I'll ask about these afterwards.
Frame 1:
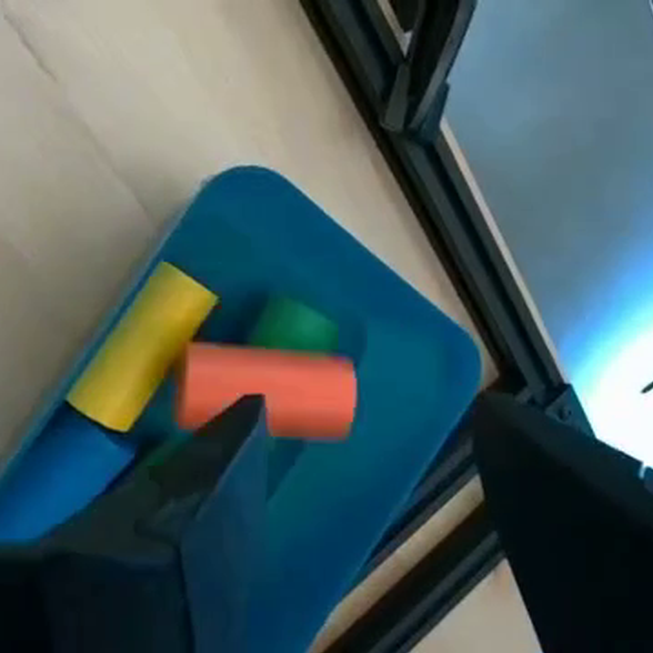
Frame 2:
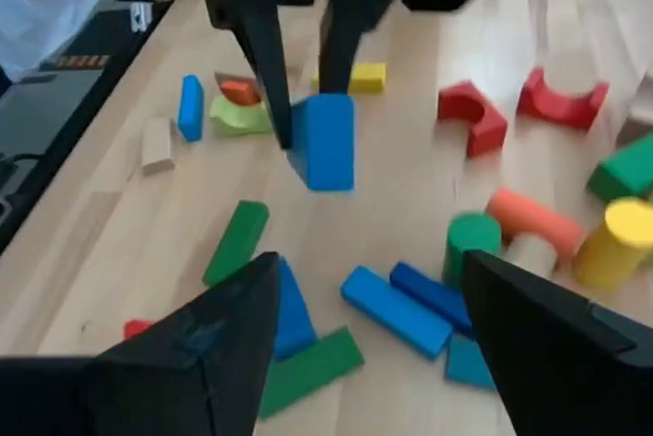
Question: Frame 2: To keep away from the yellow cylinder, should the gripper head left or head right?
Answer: Left

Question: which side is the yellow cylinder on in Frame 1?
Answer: Left

